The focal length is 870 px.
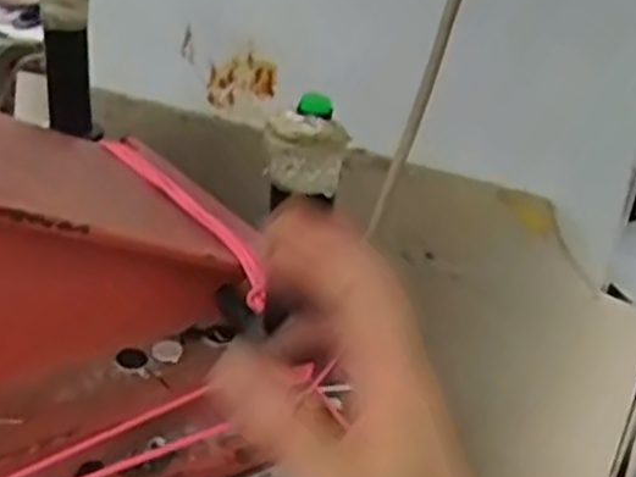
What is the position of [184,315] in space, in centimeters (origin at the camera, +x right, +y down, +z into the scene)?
(-8.0, 4.6, 52.1)

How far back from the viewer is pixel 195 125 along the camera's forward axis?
0.745 m

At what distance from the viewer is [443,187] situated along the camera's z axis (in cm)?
68.5

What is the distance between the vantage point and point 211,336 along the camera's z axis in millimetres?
529

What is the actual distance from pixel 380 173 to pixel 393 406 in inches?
16.01

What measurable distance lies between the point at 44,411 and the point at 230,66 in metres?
0.381

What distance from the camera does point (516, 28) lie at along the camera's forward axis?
58.8 cm

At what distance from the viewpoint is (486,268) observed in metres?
0.752

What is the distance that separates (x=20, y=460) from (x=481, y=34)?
17.08 inches

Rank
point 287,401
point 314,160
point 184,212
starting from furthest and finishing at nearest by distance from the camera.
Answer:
1. point 184,212
2. point 314,160
3. point 287,401

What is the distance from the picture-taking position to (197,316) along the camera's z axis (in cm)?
52.5

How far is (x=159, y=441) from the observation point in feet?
1.516

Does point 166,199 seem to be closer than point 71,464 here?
No

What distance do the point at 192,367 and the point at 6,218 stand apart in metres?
0.142

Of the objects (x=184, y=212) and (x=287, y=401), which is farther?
(x=184, y=212)

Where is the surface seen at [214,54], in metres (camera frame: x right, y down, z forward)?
(-0.088, -0.156, 0.749)

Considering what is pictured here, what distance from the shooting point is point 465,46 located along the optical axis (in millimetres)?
694

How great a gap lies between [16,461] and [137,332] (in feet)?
0.346

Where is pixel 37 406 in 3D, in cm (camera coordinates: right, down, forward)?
(-15.0, 9.0, 46.5)

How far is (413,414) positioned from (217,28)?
0.507 m

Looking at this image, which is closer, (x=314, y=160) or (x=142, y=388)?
(x=314, y=160)

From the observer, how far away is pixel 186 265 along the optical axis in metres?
0.501

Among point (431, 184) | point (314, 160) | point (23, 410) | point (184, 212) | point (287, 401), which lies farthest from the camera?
point (431, 184)
